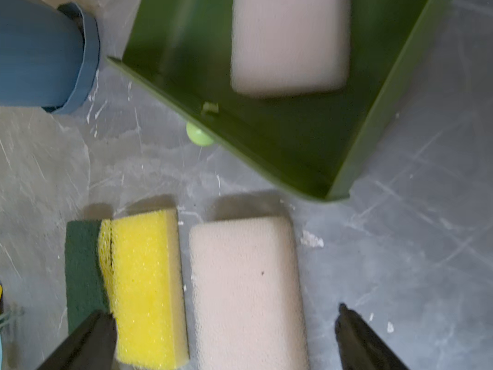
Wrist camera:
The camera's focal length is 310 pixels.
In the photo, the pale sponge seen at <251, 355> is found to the right of the gripper.
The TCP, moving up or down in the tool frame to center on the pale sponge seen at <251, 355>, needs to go 108 millimetres down.
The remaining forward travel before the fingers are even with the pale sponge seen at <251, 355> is 58 millimetres.
